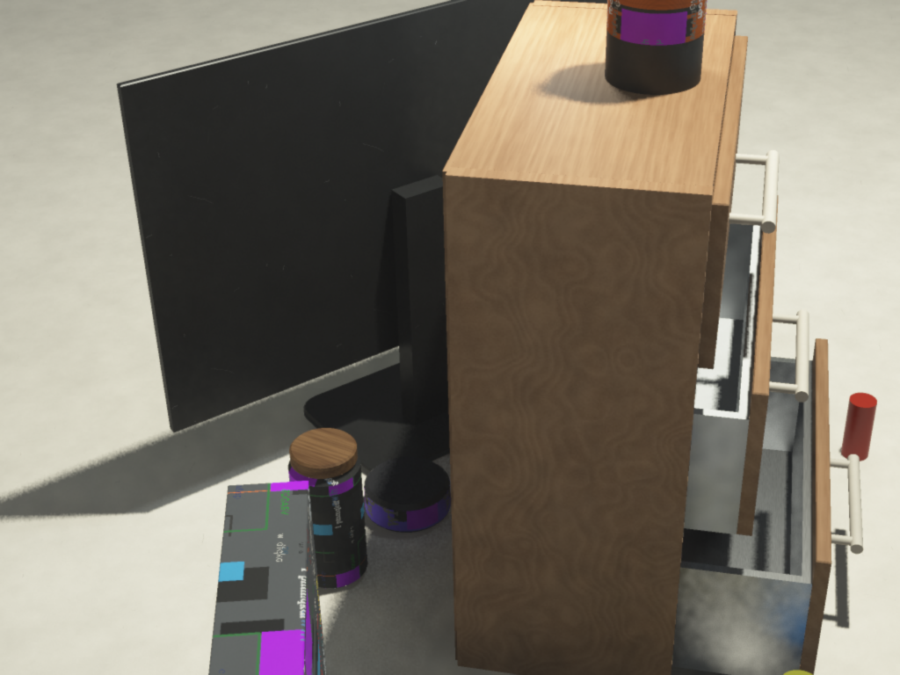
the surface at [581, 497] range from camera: 1.09 metres
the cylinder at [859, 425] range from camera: 1.43 metres
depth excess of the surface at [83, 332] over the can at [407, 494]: 0.34 metres
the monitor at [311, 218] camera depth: 1.34 metres
